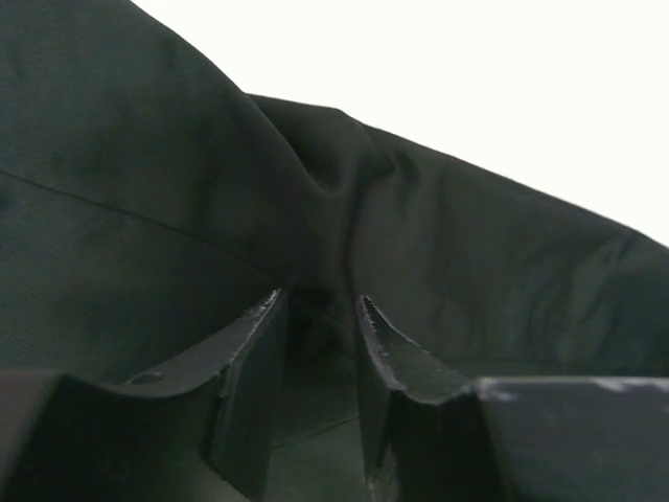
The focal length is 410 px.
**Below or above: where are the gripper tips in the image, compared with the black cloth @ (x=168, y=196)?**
Below

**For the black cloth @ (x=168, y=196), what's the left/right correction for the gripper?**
Left by 0.049 m

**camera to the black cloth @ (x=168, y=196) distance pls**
~0.133 m

